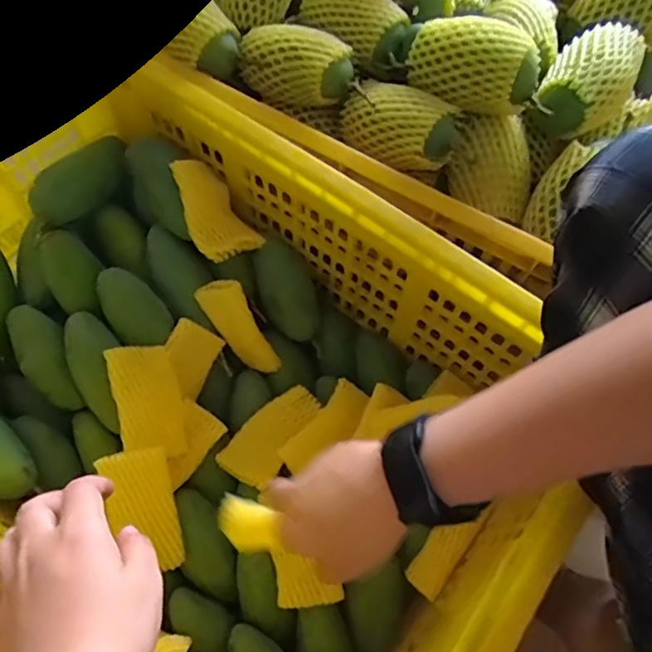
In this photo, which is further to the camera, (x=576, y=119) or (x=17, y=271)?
(x=17, y=271)

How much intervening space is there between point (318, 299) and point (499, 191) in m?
0.23

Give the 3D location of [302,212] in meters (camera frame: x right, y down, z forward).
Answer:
(-0.023, -0.108, 0.545)

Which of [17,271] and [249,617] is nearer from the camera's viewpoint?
[249,617]

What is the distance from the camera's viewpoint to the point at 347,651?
53.9cm

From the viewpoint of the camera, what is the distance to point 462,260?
0.45 metres

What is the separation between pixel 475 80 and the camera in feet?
1.56

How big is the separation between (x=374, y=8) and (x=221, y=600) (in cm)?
57.7

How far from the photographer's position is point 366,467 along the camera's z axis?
0.32 meters

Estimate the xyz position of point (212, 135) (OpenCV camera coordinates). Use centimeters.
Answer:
(-10.5, -17.7, 53.2)

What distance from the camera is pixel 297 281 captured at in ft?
2.01

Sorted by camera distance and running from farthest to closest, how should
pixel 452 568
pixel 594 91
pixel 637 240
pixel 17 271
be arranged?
pixel 17 271 → pixel 452 568 → pixel 594 91 → pixel 637 240

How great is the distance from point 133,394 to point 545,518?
1.218 feet

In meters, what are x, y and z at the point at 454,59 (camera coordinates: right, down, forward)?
(0.108, -0.225, 0.482)

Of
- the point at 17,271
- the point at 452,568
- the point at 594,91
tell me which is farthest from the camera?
the point at 17,271

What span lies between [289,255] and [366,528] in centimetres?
35.2

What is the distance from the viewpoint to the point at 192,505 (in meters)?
0.55

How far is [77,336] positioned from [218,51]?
0.30 meters

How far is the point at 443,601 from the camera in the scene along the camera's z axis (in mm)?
512

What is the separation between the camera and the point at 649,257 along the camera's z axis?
0.28 m

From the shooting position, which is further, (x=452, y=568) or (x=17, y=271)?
(x=17, y=271)

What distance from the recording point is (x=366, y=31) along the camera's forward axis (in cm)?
52.9

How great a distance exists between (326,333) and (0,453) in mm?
340
